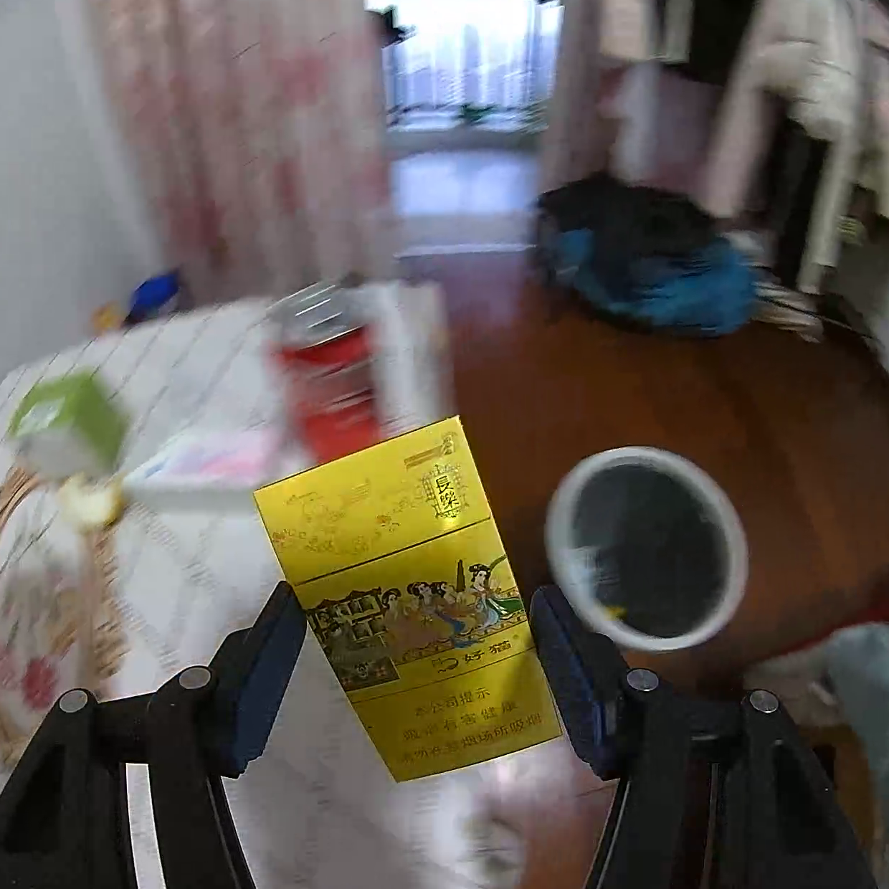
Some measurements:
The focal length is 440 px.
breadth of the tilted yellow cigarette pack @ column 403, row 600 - 5.4 centimeters.
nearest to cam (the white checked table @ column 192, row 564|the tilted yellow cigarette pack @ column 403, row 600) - The tilted yellow cigarette pack.
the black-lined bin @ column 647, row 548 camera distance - 57.7 centimeters.
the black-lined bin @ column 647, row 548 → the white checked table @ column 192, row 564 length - 57.8 centimeters.
